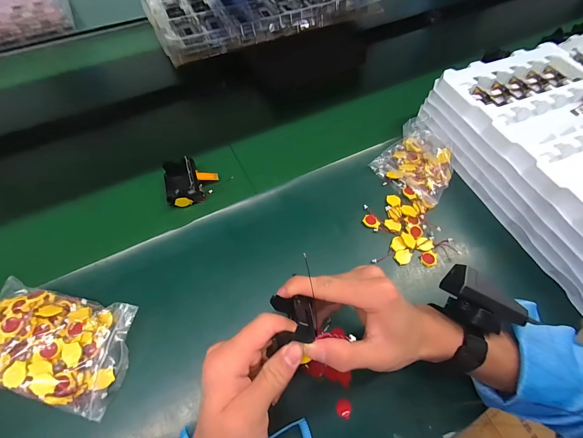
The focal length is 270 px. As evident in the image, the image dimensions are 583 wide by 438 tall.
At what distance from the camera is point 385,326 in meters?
0.219

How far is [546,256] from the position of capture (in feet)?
1.161

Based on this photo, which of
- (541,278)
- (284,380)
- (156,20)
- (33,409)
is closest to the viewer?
(284,380)

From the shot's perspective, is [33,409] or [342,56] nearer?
[33,409]

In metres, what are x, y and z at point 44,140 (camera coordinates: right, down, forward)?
(-0.485, -0.155, 0.537)

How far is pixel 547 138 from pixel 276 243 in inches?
15.42

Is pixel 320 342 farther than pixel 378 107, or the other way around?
pixel 378 107

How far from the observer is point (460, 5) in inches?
44.38

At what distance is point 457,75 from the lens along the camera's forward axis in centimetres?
42.2

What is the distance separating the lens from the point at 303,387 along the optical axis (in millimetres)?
296

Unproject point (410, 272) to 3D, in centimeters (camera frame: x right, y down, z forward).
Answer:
(15.8, 7.1, 36.2)

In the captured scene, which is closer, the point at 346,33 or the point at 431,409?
the point at 431,409

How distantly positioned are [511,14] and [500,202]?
122.9 cm

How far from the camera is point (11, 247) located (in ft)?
1.598

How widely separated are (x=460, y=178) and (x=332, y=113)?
0.369m

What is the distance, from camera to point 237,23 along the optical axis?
22.47 inches

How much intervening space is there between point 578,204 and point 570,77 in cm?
26.7

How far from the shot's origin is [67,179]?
0.570 m

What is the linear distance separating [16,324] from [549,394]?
51.9 cm

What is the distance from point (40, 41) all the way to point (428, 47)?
140.0 centimetres

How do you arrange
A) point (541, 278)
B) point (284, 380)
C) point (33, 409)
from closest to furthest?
point (284, 380)
point (33, 409)
point (541, 278)

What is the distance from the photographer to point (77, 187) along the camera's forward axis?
58.5cm

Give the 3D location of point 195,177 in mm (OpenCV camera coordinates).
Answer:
(-143, -62, 407)
